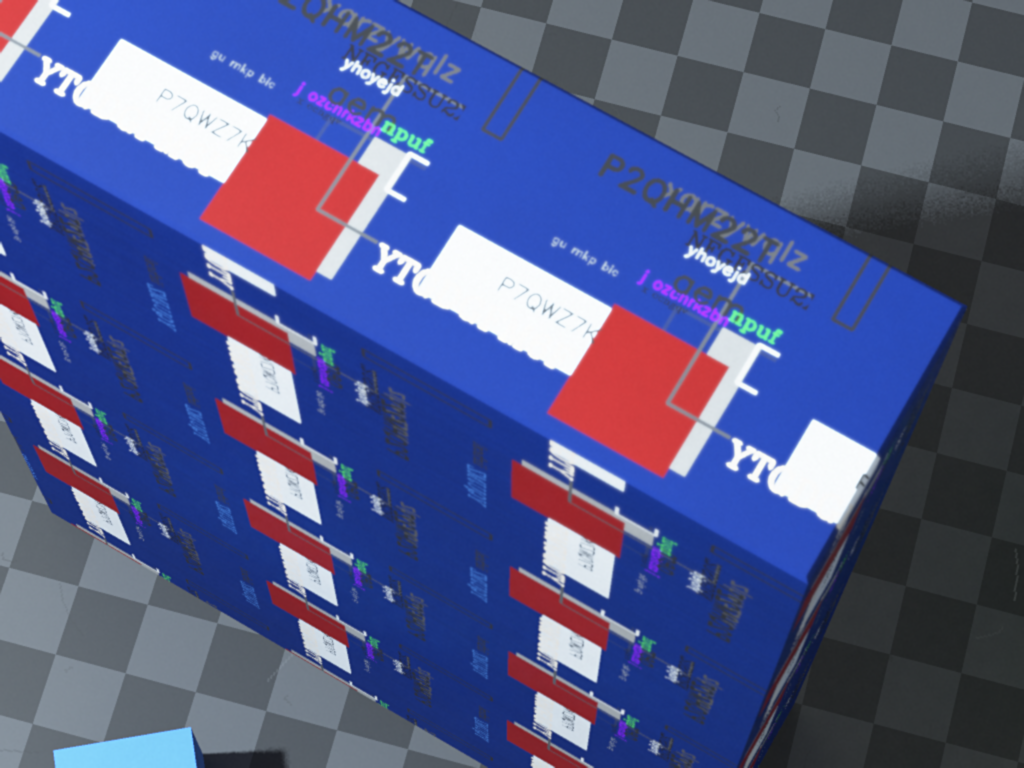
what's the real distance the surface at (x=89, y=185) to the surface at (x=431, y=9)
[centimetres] 33
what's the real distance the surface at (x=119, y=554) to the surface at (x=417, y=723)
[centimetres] 9
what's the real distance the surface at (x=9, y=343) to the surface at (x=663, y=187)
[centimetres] 19
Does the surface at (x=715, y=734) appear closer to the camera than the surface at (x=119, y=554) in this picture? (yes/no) yes
